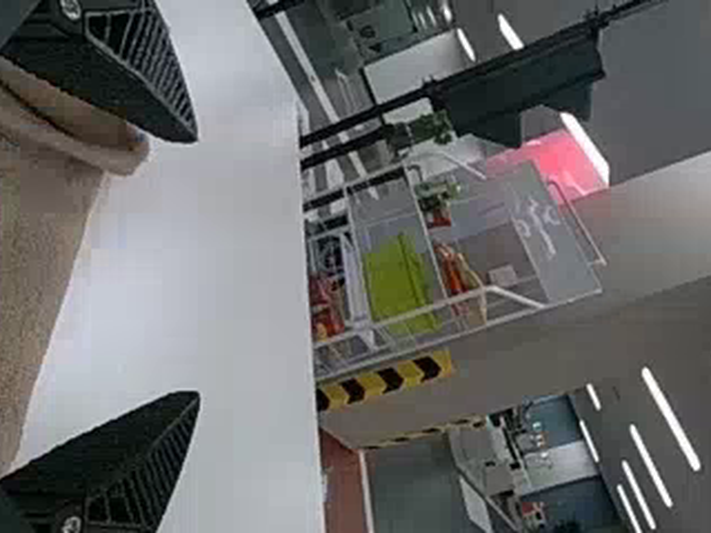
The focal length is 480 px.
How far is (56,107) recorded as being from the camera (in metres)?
0.302

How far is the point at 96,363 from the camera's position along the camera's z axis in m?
0.297

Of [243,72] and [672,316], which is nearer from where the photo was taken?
[243,72]

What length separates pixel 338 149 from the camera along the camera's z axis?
2580 millimetres

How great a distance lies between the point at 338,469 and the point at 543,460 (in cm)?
843.5

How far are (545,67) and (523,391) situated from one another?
1671 millimetres

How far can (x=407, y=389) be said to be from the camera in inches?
96.12

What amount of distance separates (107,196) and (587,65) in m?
2.252

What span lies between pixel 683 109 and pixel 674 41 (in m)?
0.453

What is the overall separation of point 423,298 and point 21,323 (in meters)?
1.513

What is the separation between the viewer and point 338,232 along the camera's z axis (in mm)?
2299

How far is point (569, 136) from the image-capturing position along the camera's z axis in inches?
109.58

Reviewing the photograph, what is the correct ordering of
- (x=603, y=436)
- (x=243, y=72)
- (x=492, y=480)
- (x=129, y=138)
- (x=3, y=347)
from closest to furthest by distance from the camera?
(x=3, y=347), (x=129, y=138), (x=243, y=72), (x=492, y=480), (x=603, y=436)

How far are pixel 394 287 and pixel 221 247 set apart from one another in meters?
1.274

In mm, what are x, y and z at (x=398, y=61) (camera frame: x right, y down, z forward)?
(883, -4129, 9606)

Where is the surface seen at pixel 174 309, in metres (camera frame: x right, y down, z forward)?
(-0.140, 0.034, 0.386)

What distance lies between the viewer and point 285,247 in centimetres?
66.7

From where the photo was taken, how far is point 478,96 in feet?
7.151

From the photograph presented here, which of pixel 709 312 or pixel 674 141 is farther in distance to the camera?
pixel 674 141

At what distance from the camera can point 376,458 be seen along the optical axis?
341.6 cm

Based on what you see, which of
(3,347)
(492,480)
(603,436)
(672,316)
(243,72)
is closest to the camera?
(3,347)

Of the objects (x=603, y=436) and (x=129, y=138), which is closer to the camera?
(x=129, y=138)

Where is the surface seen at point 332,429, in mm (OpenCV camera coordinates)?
(-124, 906, 2691)
